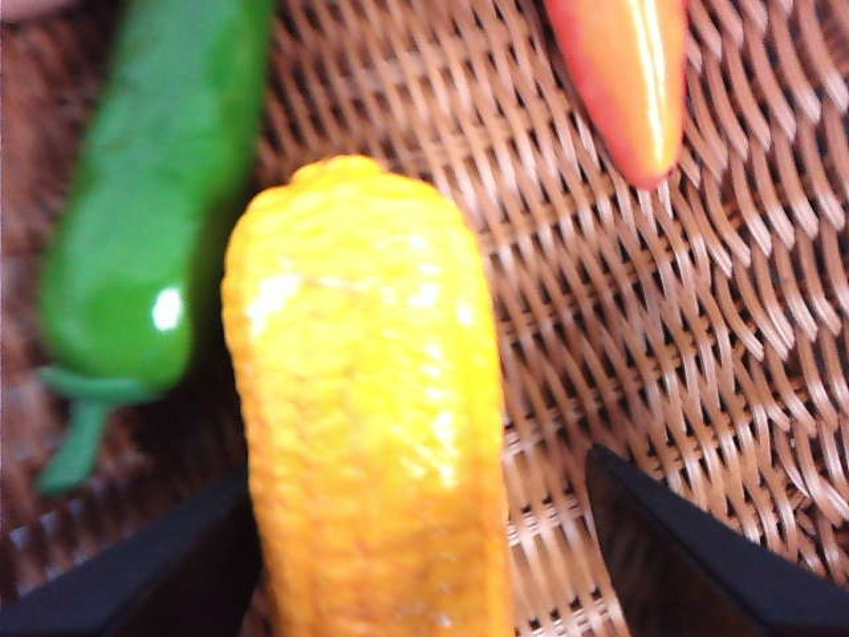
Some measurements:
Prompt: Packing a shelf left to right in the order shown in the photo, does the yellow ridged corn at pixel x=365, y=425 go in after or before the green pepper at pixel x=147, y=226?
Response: after

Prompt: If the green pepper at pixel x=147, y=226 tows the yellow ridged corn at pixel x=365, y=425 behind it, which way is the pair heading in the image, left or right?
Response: left

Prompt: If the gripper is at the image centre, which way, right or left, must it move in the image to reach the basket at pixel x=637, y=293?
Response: right

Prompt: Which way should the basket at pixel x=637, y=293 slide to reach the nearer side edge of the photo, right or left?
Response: right

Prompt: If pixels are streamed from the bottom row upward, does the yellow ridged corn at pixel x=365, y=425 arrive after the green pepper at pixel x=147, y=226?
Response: no

